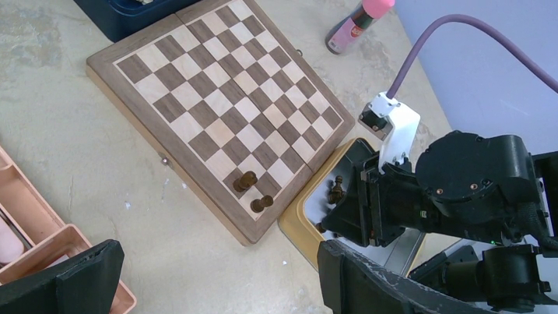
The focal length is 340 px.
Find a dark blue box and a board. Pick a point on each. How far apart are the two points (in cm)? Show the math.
Dark blue box: at (121, 17), depth: about 38.1 cm
Board: at (233, 107), depth: about 44.2 cm
Difference across the image: about 15.5 cm
Depth difference = 44.2 - 38.1 = 6.1 cm
Straight-line distance = sqrt(difference across the image^2 + depth difference^2) = sqrt(15.5^2 + 6.1^2) = 16.7 cm
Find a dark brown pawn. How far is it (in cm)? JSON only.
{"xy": [247, 181], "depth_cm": 39.0}
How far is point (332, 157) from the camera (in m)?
0.484
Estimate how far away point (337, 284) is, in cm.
12.7
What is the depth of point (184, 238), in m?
0.391
